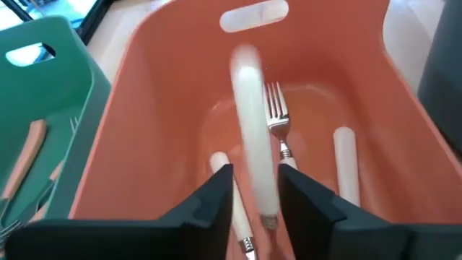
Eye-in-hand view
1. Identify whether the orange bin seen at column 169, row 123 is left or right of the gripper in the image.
Left.
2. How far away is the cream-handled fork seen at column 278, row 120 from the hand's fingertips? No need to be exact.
0.13 metres.
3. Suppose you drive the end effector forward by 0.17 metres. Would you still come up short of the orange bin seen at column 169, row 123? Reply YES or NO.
NO.
